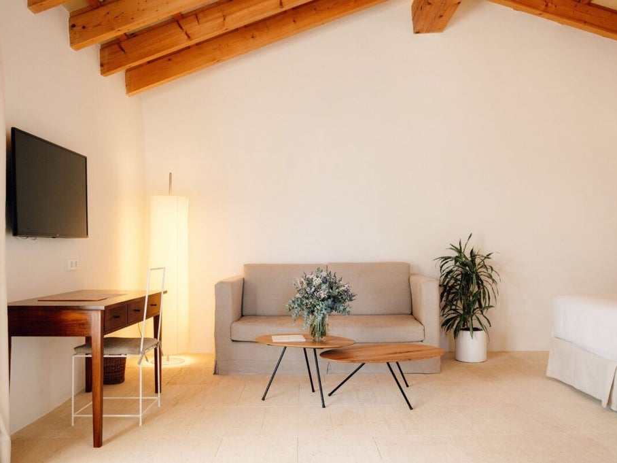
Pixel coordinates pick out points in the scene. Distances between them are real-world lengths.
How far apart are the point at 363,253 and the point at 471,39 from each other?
8.49ft

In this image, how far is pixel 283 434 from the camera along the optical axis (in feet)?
9.82

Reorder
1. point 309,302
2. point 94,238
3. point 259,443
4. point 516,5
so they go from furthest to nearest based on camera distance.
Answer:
point 516,5 → point 94,238 → point 309,302 → point 259,443

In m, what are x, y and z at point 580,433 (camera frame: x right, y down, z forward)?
(1.61, 1.19, 2.96)

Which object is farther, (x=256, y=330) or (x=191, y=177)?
(x=191, y=177)

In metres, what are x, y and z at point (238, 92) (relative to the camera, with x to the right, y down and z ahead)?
(-0.75, -1.49, 5.39)

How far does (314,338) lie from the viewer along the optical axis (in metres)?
3.62

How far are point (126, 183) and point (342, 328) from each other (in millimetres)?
2510

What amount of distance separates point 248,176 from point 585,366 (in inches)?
139

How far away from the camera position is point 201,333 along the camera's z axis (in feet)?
17.4

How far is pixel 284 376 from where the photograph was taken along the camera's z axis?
434 centimetres

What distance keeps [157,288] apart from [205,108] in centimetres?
199

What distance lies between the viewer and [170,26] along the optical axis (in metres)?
4.40

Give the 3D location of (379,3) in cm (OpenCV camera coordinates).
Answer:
(76, -243, 535)

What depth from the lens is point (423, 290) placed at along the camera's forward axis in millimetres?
4427

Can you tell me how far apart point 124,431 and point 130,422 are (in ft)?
0.51

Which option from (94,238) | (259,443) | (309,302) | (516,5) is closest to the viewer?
(259,443)

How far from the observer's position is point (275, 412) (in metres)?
3.39

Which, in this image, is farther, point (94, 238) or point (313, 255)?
point (313, 255)

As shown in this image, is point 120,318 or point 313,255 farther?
point 313,255

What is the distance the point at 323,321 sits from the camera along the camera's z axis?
11.8ft

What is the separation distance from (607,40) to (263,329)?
4725mm

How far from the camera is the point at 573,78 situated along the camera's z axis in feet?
17.7
